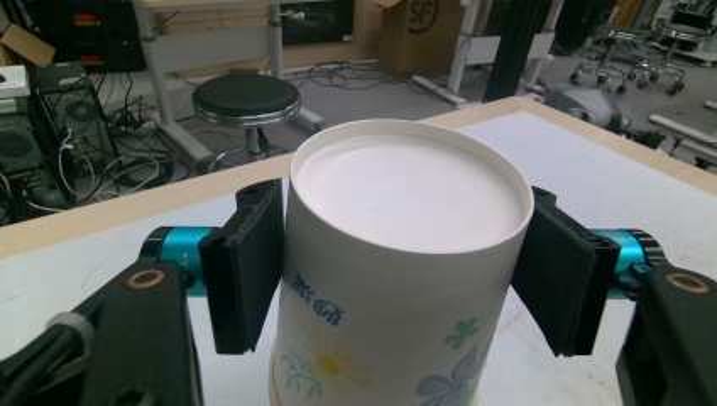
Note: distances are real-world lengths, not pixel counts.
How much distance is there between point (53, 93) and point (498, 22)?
87.09 inches

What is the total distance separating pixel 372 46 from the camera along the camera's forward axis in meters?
2.72

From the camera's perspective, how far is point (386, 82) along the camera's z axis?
2.43 m

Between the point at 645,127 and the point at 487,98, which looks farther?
the point at 645,127

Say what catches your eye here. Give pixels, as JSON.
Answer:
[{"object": "cup", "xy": [398, 279]}]

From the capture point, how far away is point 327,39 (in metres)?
2.57

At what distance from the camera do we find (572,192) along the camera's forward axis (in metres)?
0.41

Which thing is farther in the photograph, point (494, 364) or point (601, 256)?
point (494, 364)

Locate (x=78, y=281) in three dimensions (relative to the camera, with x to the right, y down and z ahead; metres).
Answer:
(-0.200, 0.058, 0.260)

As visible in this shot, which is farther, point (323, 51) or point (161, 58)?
point (323, 51)

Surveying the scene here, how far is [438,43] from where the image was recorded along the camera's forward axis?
245.9 cm

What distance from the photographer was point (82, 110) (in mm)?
1282

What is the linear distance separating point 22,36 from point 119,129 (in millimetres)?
910

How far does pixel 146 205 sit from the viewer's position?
336 millimetres

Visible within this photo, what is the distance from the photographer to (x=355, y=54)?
2.69 m

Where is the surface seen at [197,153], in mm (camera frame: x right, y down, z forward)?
(-645, -192, 1469)

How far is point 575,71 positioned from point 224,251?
132.06 inches

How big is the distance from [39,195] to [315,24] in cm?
190.5
